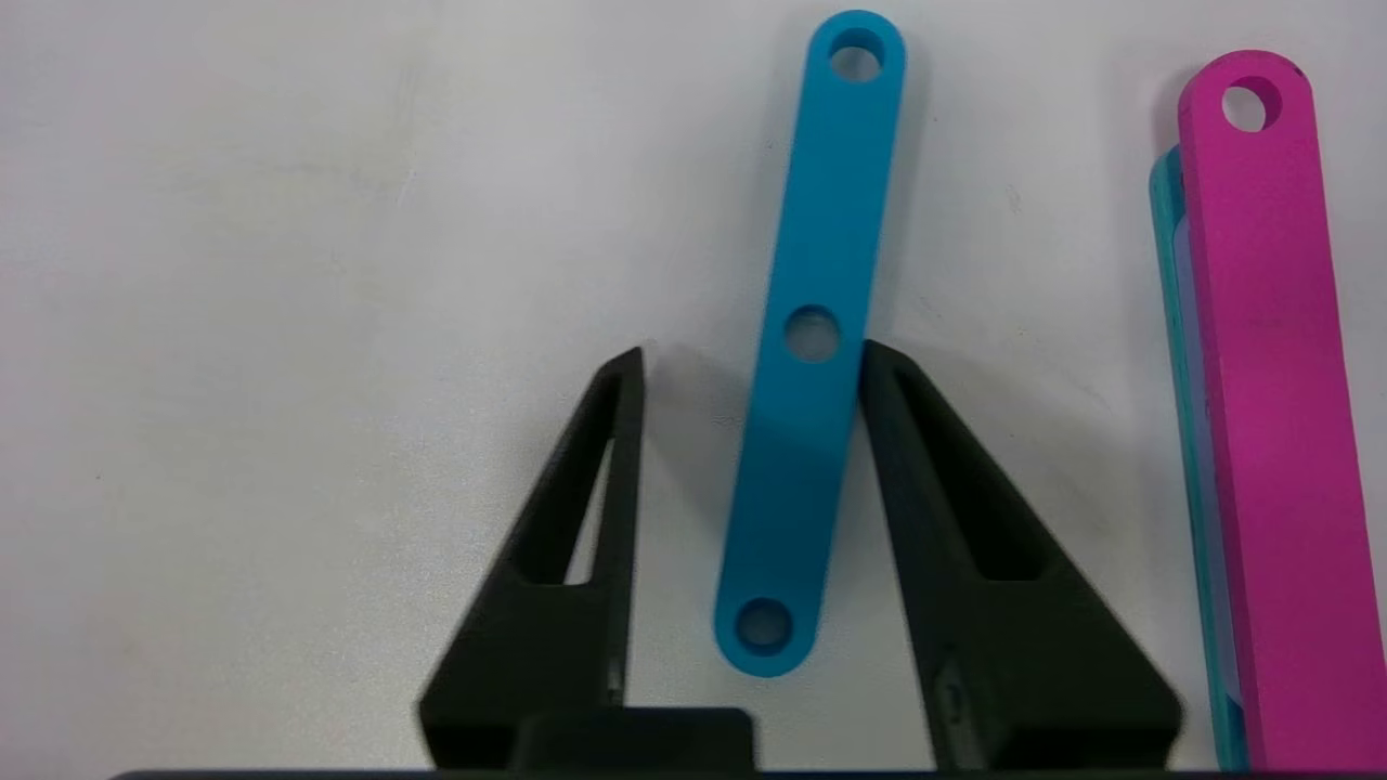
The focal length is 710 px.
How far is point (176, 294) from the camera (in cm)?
13.7
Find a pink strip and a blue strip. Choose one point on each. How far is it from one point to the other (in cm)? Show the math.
Pink strip: pixel (1312, 673), depth: about 11.0 cm
Blue strip: pixel (845, 126), depth: about 12.2 cm
Offset across the image: about 11.5 cm
Depth offset = 12.2 - 11.0 = 1.2 cm
Total distance = sqrt(offset across the image^2 + depth offset^2) = sqrt(11.5^2 + 1.2^2) = 11.6 cm
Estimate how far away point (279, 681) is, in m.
0.129
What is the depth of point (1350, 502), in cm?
11.2
